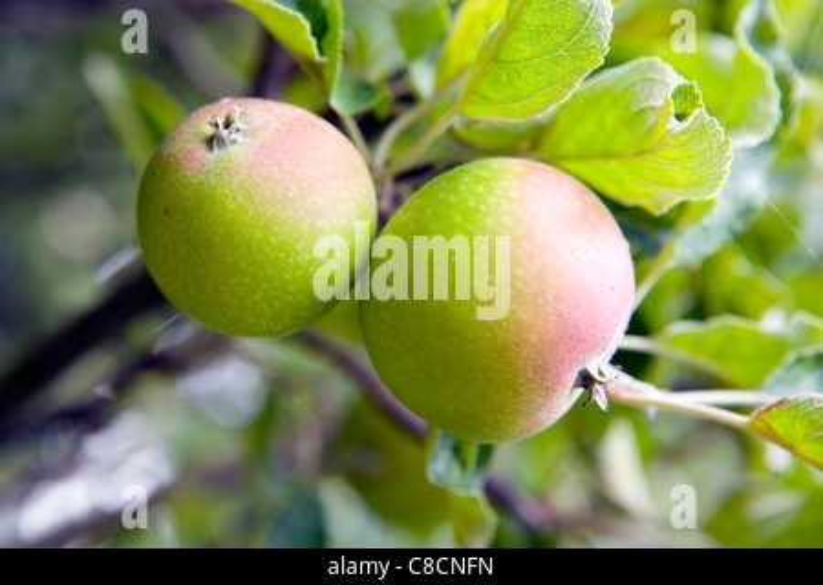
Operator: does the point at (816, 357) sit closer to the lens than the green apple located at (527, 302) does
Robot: No
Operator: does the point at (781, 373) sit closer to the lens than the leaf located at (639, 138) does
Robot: No
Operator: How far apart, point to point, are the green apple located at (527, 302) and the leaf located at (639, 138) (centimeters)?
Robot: About 4.9 cm apart.
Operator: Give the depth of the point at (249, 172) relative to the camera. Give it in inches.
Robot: About 9.6 in.
